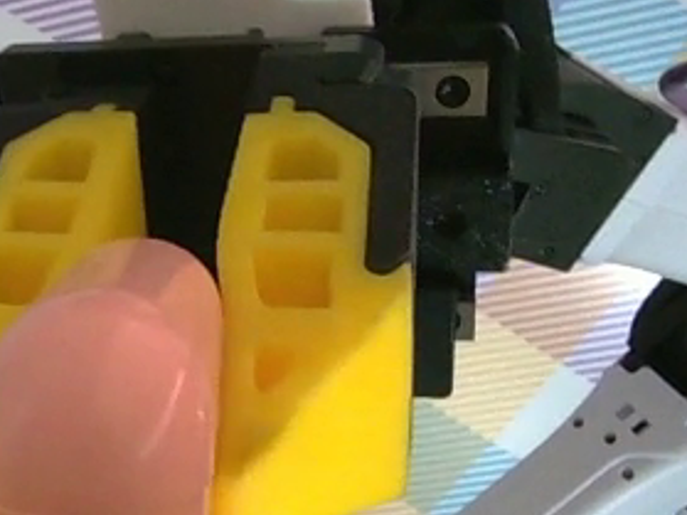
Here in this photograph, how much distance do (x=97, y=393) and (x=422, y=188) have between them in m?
0.11

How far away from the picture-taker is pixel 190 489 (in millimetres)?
80

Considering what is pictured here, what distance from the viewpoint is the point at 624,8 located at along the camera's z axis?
0.71m

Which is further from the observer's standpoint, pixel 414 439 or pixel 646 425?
pixel 414 439

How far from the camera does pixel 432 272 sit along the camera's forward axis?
0.605 feet

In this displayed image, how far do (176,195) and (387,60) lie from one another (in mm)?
46

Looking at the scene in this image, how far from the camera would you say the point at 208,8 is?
0.595ft

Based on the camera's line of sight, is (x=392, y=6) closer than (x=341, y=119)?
No

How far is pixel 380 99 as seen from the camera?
0.15 meters

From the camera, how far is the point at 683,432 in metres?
0.46

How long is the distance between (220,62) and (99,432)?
103mm

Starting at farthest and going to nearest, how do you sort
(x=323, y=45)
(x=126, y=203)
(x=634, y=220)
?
(x=634, y=220) → (x=323, y=45) → (x=126, y=203)

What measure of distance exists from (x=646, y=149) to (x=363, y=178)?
0.652 ft

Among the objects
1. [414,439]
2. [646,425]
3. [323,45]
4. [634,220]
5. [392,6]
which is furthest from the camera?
[414,439]

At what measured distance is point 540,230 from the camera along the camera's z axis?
28.8 cm

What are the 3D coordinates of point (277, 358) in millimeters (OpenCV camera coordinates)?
(-8, 12, 115)

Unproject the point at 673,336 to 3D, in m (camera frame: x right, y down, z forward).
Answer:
(0.151, 0.037, 0.486)

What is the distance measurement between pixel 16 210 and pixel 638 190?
0.24 m

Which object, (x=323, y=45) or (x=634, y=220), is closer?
(x=323, y=45)

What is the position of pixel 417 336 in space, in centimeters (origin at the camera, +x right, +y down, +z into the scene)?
(1.3, 1.4, 18.3)

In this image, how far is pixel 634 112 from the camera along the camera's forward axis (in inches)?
11.79

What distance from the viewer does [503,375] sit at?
0.82m

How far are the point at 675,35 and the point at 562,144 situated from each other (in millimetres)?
502
